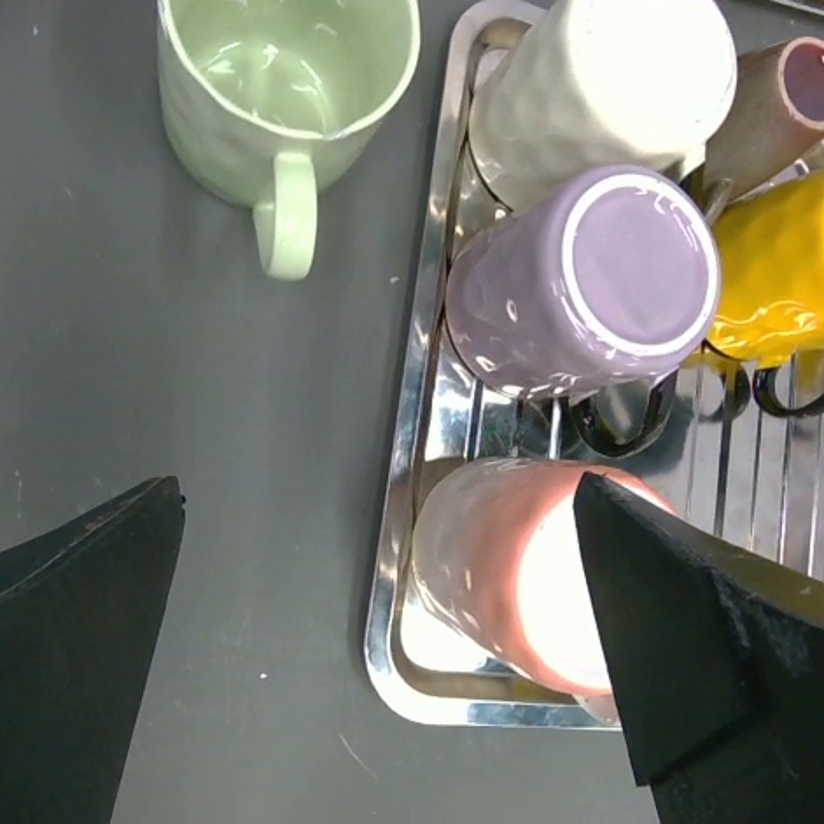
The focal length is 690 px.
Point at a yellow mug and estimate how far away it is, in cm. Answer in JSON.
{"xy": [823, 251], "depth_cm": 29.4}
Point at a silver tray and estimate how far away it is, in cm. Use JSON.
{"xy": [744, 478], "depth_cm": 37.4}
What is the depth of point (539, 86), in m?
0.278
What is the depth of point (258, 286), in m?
0.301
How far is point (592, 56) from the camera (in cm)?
26.0
